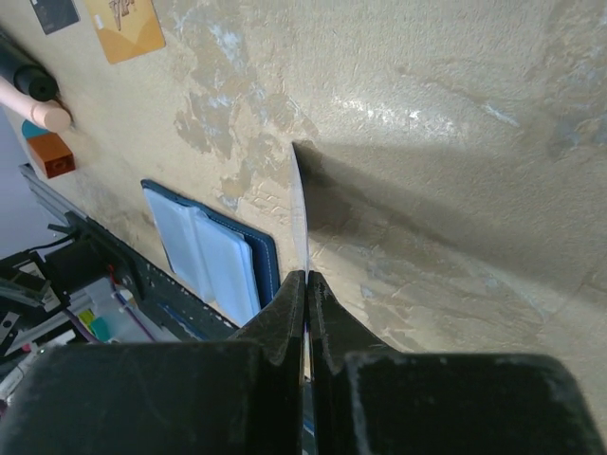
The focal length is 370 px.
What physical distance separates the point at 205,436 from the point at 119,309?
27.97 inches

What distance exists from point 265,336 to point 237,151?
0.154m

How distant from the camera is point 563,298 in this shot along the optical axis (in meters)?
0.129

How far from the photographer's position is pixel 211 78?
0.655 ft

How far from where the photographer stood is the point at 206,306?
36.8 centimetres

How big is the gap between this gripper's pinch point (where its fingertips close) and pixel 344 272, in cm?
5.7

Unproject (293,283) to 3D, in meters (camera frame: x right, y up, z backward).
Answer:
(-0.006, -0.017, -0.125)

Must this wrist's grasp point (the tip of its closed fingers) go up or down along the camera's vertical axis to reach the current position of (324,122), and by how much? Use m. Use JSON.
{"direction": "up", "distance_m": 0.066}

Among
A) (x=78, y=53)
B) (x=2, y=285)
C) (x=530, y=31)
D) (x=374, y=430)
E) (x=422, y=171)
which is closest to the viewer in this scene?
(x=374, y=430)

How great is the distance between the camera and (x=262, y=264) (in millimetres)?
247

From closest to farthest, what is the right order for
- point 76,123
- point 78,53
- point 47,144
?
point 78,53 → point 76,123 → point 47,144

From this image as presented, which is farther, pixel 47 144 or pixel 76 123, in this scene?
pixel 47 144

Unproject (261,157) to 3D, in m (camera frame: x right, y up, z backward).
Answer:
(-0.027, 0.041, -0.204)

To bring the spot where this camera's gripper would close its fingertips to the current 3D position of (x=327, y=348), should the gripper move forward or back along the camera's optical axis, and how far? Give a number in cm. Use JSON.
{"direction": "back", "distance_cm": 7.5}

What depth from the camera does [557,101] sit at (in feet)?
0.342

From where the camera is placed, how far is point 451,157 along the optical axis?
13.3 centimetres

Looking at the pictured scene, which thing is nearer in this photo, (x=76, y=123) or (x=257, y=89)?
(x=257, y=89)

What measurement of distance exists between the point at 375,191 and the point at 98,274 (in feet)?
1.528

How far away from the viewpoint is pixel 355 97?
147 millimetres

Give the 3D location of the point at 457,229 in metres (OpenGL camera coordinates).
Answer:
(0.057, 0.001, -0.145)

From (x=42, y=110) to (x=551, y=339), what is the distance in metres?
0.440

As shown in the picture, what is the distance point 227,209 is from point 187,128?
0.192 ft

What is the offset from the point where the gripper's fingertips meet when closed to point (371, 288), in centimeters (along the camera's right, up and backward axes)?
(3.3, -1.1, -4.5)

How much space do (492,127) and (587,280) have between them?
0.059m

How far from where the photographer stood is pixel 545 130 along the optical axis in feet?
0.358

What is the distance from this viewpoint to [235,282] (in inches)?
10.56
